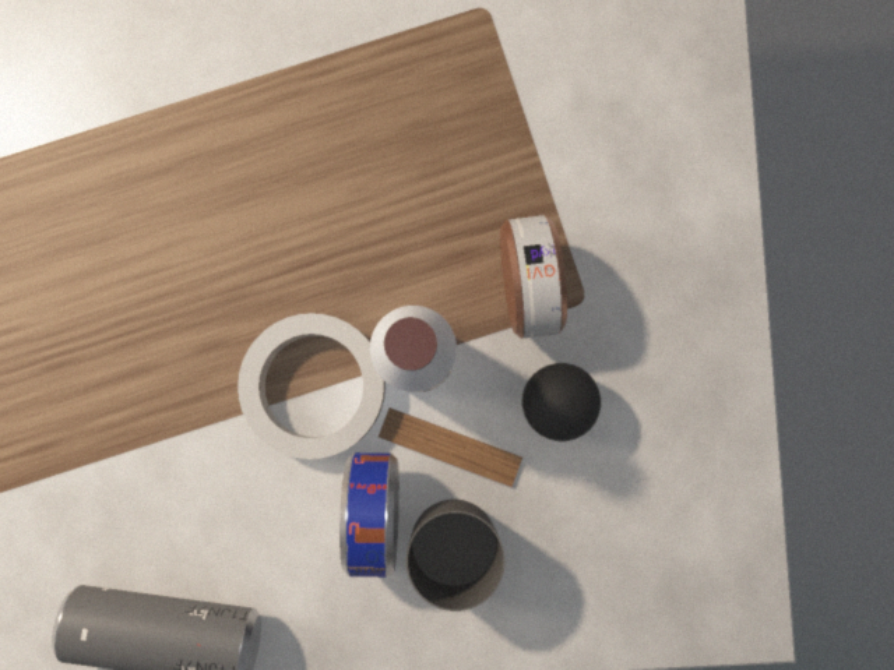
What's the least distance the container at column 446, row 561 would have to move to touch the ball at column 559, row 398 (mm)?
69

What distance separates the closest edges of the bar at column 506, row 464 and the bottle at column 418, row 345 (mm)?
16

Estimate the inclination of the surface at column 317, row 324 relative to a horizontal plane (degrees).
0

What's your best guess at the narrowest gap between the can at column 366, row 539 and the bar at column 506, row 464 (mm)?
18

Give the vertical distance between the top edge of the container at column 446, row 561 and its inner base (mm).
71

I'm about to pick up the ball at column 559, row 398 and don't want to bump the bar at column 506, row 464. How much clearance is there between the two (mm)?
26

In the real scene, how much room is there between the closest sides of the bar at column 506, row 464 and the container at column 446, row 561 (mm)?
21

